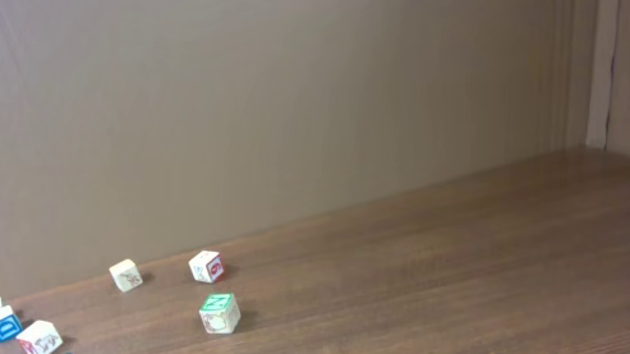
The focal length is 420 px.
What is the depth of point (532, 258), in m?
0.416
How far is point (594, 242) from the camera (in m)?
0.418
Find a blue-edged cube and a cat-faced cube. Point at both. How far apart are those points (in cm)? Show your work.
Blue-edged cube: pixel (3, 320), depth ≈ 52.1 cm
Cat-faced cube: pixel (40, 339), depth ≈ 46.0 cm
Difference in the image plane ≈ 8.3 cm
Depth difference = 52.1 − 46.0 = 6.1 cm
Distance = √(difference in the image plane² + depth difference²) = √(8.3² + 6.1²) = 10.3 cm
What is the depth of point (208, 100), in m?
0.557
